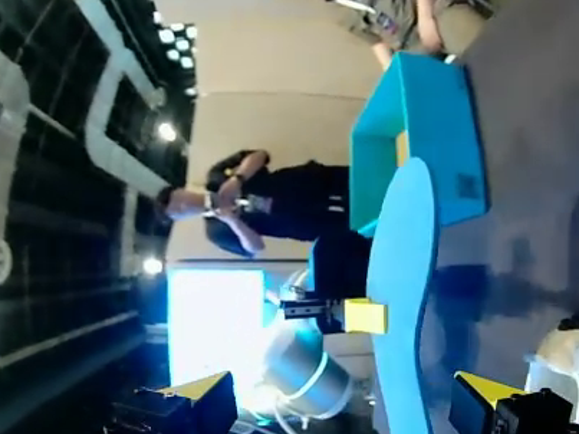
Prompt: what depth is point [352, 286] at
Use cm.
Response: 31.0 centimeters

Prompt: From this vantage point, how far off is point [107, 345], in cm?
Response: 414.7 centimeters

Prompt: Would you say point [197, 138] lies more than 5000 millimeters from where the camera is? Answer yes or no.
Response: no

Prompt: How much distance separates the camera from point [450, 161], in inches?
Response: 16.8 inches

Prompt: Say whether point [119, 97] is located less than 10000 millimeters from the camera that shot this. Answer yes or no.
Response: yes

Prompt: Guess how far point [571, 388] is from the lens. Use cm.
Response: 16.5 centimeters

